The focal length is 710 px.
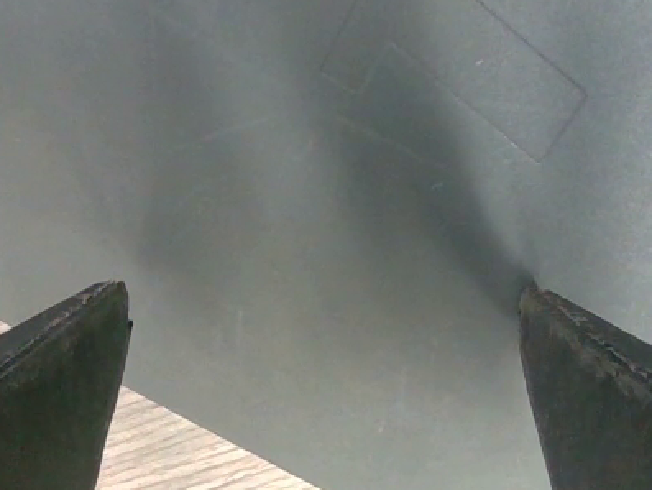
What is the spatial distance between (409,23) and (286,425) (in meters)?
0.100

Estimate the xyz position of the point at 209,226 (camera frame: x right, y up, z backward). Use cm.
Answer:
(-2.6, 0.4, -15.9)

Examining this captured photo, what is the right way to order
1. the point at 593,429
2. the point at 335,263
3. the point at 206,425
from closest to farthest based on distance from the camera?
the point at 593,429
the point at 335,263
the point at 206,425

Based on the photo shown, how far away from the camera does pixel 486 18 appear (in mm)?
133

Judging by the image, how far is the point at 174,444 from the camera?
236 millimetres

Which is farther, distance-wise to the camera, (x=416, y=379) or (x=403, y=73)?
(x=416, y=379)

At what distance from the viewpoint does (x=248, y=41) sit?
14.2cm

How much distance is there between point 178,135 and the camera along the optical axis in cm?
15.2

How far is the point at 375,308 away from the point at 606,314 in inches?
1.97

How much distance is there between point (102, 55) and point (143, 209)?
35 millimetres

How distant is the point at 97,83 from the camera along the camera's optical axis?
0.150 metres

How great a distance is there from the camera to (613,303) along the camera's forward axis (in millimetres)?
152

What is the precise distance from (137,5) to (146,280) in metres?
0.062

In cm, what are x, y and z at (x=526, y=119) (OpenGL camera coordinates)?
(4.0, 2.5, -13.9)

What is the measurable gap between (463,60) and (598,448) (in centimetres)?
7.4

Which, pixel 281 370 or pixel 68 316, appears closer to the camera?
pixel 68 316

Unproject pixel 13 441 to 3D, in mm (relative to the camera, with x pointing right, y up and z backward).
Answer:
(-43, -27, -98)

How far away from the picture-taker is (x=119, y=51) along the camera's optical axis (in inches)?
5.78

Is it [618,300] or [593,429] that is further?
[618,300]

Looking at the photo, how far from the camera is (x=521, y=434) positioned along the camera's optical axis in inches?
6.63

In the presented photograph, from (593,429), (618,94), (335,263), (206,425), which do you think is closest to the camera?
(593,429)

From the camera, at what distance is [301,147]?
0.488ft

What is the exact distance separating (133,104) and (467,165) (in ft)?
0.235
